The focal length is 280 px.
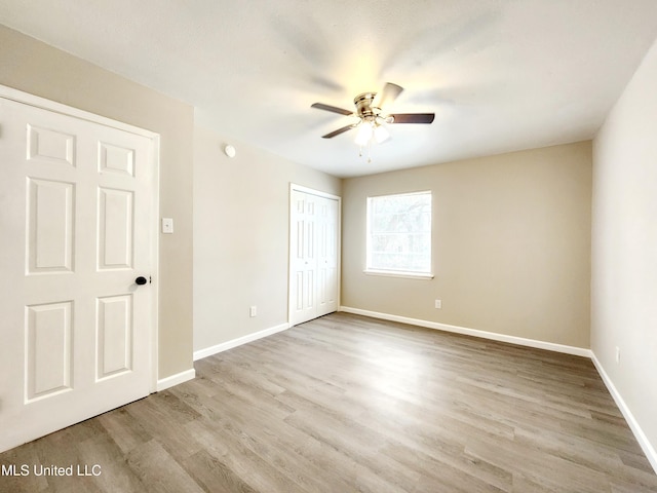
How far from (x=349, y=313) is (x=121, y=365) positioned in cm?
344

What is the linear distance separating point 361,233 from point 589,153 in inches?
119

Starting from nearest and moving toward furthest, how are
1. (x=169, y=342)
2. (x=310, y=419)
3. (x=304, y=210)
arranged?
(x=310, y=419) → (x=169, y=342) → (x=304, y=210)

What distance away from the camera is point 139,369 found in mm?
2160

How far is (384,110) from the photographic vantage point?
2445mm

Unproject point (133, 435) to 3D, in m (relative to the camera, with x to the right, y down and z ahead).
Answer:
(-1.23, 1.20, 1.76)

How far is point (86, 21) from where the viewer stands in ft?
5.09

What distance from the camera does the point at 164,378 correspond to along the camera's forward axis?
233cm

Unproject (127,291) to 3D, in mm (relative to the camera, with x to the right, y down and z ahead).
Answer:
(-1512, 336, 2100)

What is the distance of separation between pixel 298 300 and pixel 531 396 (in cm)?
290

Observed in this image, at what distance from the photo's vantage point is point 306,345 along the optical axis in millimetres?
3369

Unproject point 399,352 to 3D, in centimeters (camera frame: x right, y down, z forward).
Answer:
(81, 121, 317)

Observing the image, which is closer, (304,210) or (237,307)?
(237,307)

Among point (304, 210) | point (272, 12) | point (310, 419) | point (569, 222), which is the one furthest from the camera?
point (304, 210)

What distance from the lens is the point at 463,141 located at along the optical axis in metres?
3.18

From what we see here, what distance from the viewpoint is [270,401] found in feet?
7.13

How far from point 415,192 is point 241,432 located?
12.2ft

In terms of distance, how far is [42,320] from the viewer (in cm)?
173

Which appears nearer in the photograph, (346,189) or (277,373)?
(277,373)

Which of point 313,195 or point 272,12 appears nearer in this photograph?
point 272,12

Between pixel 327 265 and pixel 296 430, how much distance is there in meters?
3.12

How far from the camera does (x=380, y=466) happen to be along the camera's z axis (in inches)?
60.6

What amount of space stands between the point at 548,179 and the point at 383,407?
3.21 meters
